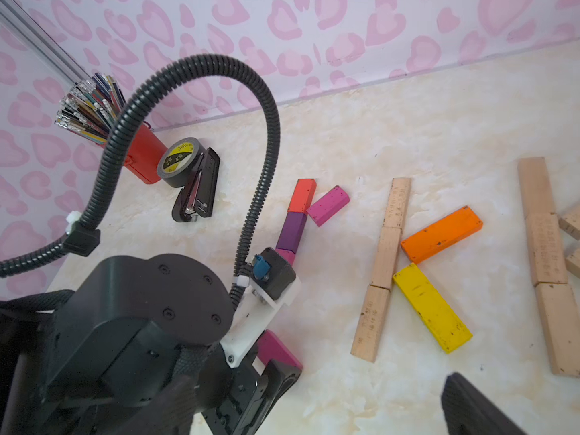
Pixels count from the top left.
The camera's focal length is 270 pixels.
Operator: From the camera's view, is the claim 'the laid pink block at [336, 198] is not right of the orange block at [443, 233]' mistaken?
Robot: no
Operator: If rows were numbered upward starting from the bottom edge, which of the orange block at [443, 233] or the yellow block at [451, 334] would be in a lower-numbered row?
Robot: the yellow block
Operator: If a grayscale depth render shows close things white and distant things black, which would be whiter, the yellow block at [451, 334] or the laid pink block at [336, 198]?
Robot: the yellow block
Operator: If paint floods the photo upward from the bottom, does the yellow block at [451, 334] stay clear of it longer than the orange block at [443, 233]?
Robot: no
Operator: Would a rightward sideways sweep of the gripper, in the camera's view, be the direction that could clip the orange block at [443, 233]?
Robot: yes
Operator: Could the gripper sweep through the whole right half of the photo and hit the yellow block at [451, 334]?
Robot: yes
